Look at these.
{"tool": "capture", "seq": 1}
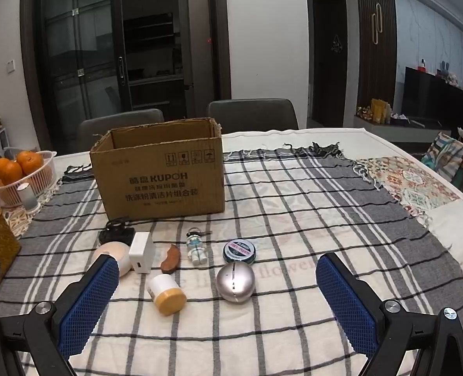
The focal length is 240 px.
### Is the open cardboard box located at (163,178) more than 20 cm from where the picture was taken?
yes

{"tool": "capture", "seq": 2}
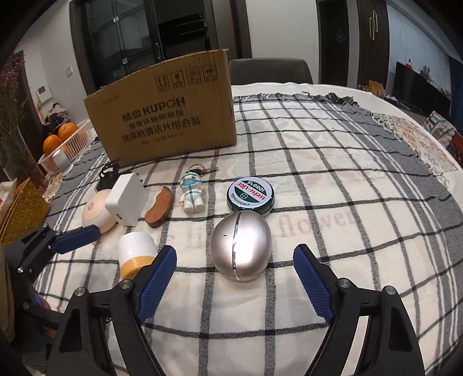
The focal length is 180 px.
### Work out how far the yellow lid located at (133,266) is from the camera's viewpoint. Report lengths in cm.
Along the camera's viewing axis, the yellow lid located at (133,266) is 11.6 cm out.

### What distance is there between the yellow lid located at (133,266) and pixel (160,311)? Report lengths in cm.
Pixel (160,311) lies at a distance from the yellow lid located at (133,266) of about 4.8 cm.

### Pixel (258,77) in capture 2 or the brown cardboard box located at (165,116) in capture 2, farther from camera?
Between pixel (258,77) in capture 2 and the brown cardboard box located at (165,116) in capture 2, the object deeper in the scene is pixel (258,77) in capture 2.

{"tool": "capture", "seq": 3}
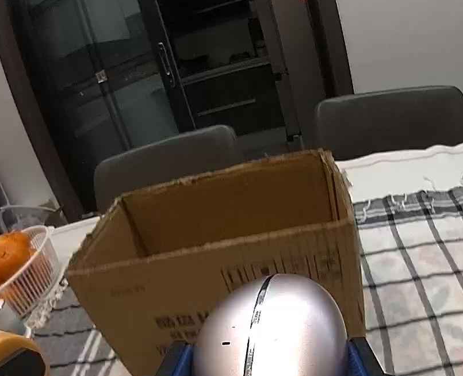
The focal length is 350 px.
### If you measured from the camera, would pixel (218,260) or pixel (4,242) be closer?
Depth-wise, of pixel (218,260) and pixel (4,242), the nearer is pixel (218,260).

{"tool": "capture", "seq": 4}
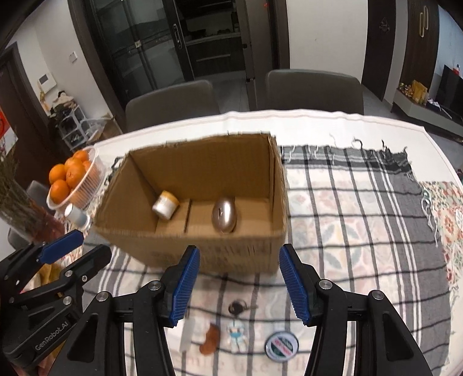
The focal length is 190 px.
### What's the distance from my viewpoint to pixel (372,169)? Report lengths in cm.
The depth of pixel (372,169) is 35.6 cm.

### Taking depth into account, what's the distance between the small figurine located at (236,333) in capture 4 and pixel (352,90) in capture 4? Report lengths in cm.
The actual distance between the small figurine located at (236,333) in capture 4 and pixel (352,90) in capture 4 is close to 76.6 cm.

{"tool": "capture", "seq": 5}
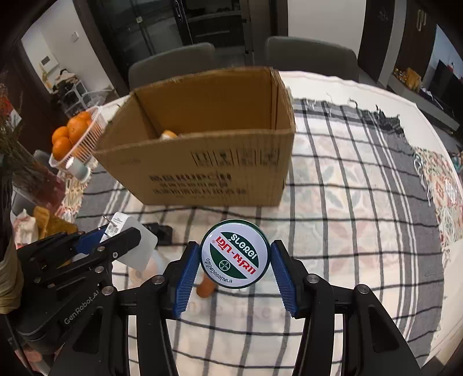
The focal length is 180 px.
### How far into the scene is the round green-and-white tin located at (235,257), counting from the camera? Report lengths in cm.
In camera coordinates, the round green-and-white tin located at (235,257) has a depth of 11.3 cm.

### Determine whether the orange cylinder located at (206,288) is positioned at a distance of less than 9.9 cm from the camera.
no

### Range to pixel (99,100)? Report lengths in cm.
The scene depth at pixel (99,100) is 111.8 cm.

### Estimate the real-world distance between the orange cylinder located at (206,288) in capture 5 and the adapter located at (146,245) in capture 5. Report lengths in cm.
Measured point to point, the orange cylinder located at (206,288) in capture 5 and the adapter located at (146,245) in capture 5 are 10.6 cm apart.

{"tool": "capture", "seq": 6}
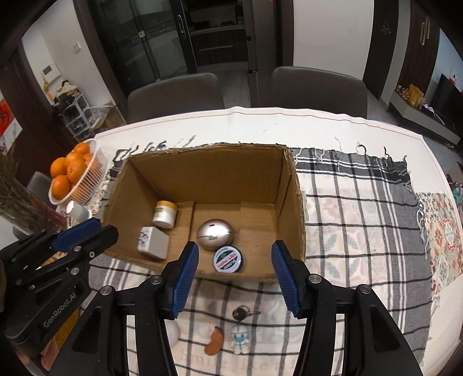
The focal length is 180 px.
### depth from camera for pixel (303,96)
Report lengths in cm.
The estimated depth of pixel (303,96) from the camera is 49.3 cm.

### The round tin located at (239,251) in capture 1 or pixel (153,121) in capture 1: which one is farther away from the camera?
Of the round tin located at (239,251) in capture 1 and pixel (153,121) in capture 1, the more distant from the viewpoint is pixel (153,121) in capture 1.

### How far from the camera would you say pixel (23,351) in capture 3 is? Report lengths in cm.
Pixel (23,351) in capture 3 lies at roughly 12.0 cm from the camera.

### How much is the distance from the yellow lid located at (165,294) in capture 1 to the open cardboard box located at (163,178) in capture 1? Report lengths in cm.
The yellow lid located at (165,294) in capture 1 and the open cardboard box located at (163,178) in capture 1 are 20.4 cm apart.

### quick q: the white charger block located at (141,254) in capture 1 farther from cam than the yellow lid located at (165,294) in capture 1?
yes

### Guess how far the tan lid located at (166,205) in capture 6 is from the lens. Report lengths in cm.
The camera sees the tan lid located at (166,205) in capture 6 at a depth of 30.2 cm.

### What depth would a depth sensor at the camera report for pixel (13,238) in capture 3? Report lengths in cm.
The estimated depth of pixel (13,238) in capture 3 from the camera is 55.4 cm.

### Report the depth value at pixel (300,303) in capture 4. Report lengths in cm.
The z-distance from the camera to pixel (300,303) in capture 4 is 6.8 cm.

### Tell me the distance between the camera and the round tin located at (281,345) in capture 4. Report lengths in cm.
The round tin located at (281,345) in capture 4 has a depth from the camera of 18.0 cm.

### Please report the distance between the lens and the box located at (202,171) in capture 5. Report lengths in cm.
The depth of the box located at (202,171) in capture 5 is 18.4 cm.

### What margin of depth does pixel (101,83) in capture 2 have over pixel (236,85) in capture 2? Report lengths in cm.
Pixel (101,83) in capture 2 is more remote from the camera than pixel (236,85) in capture 2 by 51.5 cm.

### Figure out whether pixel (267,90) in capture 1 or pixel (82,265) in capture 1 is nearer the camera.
Weighing pixel (82,265) in capture 1 against pixel (267,90) in capture 1 for camera distance, the nearer is pixel (82,265) in capture 1.

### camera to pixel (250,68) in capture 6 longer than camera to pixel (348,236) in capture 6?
yes

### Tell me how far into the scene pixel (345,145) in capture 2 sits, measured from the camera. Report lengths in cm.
Pixel (345,145) in capture 2 appears at a camera distance of 25.5 cm.

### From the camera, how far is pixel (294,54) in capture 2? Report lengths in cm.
The picture puts pixel (294,54) in capture 2 at a depth of 105.4 cm.

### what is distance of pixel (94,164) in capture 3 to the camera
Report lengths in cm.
Seen from the camera, pixel (94,164) in capture 3 lies at a depth of 183.5 cm.

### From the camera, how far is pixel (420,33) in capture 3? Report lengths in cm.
The picture puts pixel (420,33) in capture 3 at a depth of 125.5 cm.

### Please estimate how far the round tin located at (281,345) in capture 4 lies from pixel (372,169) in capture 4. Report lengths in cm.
The distance of the round tin located at (281,345) in capture 4 from pixel (372,169) in capture 4 is about 41.9 cm.

